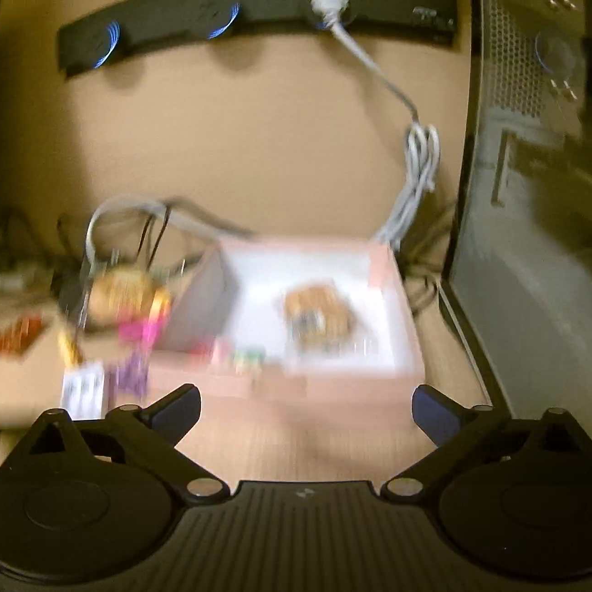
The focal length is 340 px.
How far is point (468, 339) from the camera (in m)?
0.300
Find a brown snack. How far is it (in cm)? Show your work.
Location: (319, 319)
Edges: (288, 324), (348, 307)
Size in the image = √((348 - 288)² + (324 - 307)²) = 62 px
True size ≈ 6.0 cm
Distance from the camera = focal length × true size / size in the image = 340 × 6.0 / 62 = 32.9 cm
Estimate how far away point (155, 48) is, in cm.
29.0
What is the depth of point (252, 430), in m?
0.251
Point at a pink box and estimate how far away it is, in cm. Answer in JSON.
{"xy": [241, 282], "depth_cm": 39.9}
